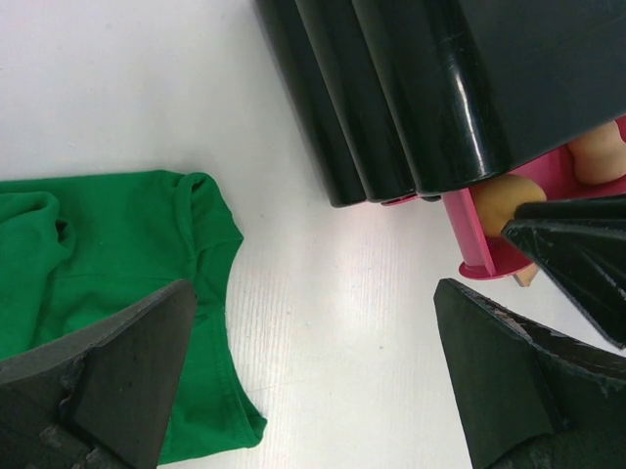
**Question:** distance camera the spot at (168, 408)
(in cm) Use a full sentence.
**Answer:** The camera sees the spot at (168, 408) at a depth of 12.3 cm.

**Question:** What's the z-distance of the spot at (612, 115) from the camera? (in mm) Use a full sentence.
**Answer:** Measured from the camera, the spot at (612, 115) is 255 mm away.

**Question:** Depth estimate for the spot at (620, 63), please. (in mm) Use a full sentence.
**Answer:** The distance between the lens and the spot at (620, 63) is 258 mm.

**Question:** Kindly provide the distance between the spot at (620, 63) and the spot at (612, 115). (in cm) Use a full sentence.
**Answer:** A straight line from the spot at (620, 63) to the spot at (612, 115) would be 3.5 cm long.

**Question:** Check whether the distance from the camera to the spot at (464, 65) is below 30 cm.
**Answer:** yes

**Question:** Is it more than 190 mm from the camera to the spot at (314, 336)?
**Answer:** yes

